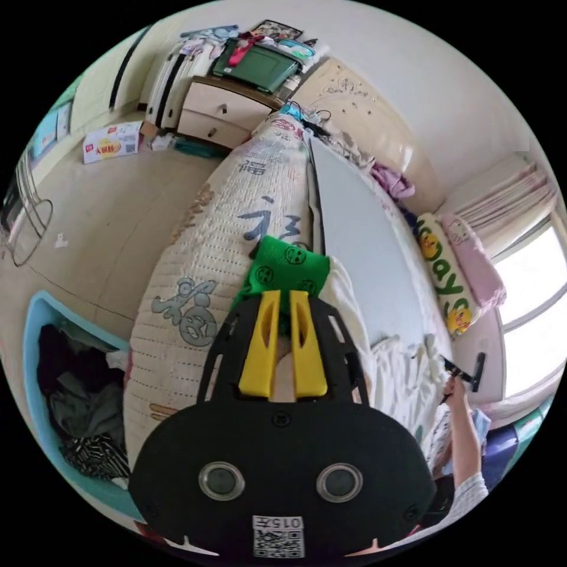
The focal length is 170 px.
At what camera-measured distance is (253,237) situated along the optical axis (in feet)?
0.63

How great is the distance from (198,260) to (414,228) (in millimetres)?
1571

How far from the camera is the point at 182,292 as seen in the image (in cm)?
13.7

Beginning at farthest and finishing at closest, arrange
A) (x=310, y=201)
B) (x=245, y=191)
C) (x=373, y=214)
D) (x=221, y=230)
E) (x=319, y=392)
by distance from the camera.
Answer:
(x=373, y=214), (x=310, y=201), (x=245, y=191), (x=221, y=230), (x=319, y=392)

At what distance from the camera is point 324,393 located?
0.06m

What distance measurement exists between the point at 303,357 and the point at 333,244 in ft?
0.66

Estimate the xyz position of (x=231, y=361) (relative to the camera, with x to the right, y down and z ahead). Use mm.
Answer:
(-24, 33, 69)

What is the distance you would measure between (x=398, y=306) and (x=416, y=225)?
4.249ft

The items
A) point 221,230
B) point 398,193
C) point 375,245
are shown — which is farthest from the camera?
point 398,193

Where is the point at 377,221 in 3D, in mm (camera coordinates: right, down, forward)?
(297, -214, 459)

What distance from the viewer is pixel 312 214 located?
0.892 ft

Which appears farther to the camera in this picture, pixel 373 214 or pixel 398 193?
pixel 398 193

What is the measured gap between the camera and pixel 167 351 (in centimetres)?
11.2

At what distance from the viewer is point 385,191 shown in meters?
1.05

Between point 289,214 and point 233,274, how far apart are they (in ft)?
0.46

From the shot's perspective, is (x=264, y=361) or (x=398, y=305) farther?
(x=398, y=305)

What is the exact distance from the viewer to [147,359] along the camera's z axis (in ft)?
0.34

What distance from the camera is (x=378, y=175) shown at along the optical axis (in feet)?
3.28

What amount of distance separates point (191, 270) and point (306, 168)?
368 mm

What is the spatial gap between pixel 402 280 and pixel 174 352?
0.49m

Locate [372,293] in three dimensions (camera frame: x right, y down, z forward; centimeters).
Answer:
(14.5, 0.8, 25.1)

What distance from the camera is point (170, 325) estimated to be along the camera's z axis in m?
0.12
